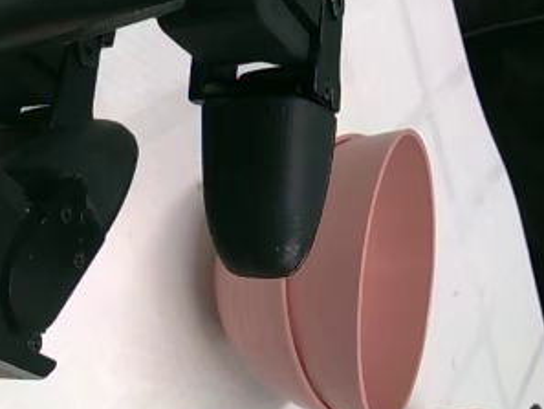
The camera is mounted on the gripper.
From the surface at (105, 59), how far is the surface at (226, 358)?
Answer: Looks like 13.7 cm.
I'm trying to figure out if the surface at (345, 406) or the surface at (226, 358) is closer to the camera. Which?
Answer: The surface at (345, 406), it seems.
Estimate the camera's range to the surface at (453, 353).
Answer: About 51.6 cm.
between the surface at (436, 360) and the surface at (143, 298) which is further from camera
Answer: The surface at (436, 360) is the more distant one.
How far does the camera sit from the surface at (105, 59)?
Answer: Looks like 26.6 cm.
From the camera, how far is the surface at (480, 298)?
Answer: The depth is 56.5 cm.
Work out how far the surface at (345, 406) is from the surface at (480, 298).
Answer: About 33.2 cm, straight-line.
